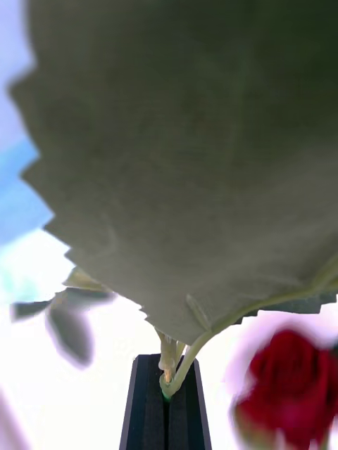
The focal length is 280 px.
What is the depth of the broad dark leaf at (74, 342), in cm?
28.0
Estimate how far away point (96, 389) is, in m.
0.274
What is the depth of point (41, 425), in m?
0.279
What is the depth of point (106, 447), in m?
0.278
